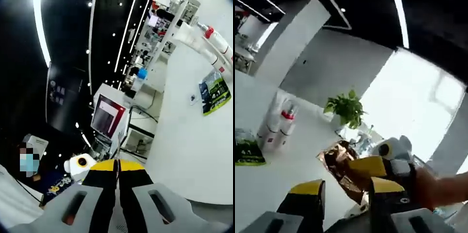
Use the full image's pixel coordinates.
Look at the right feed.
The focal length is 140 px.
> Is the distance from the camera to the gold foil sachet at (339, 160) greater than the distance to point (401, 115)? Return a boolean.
false
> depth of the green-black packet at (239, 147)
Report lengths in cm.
It's roughly 27.1 cm from the lens.
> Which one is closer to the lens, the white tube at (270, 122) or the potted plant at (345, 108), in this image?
The nearer one is the white tube.
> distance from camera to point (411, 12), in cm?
It's about 170.1 cm away.
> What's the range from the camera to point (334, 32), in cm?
Roughly 324.4 cm.
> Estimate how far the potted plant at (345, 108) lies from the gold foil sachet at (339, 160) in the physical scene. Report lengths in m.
1.045 m
